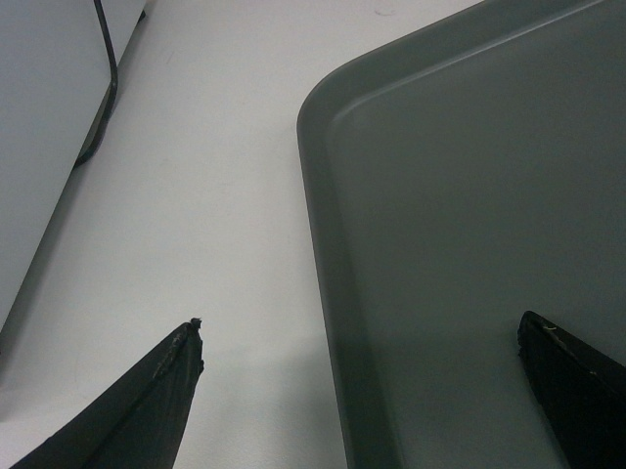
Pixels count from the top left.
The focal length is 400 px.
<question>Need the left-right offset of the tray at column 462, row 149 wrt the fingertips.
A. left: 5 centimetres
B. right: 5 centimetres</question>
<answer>B. right: 5 centimetres</answer>
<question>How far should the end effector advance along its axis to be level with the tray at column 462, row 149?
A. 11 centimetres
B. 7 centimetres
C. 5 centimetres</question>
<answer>B. 7 centimetres</answer>
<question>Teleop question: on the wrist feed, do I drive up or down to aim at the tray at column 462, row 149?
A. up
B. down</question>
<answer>A. up</answer>
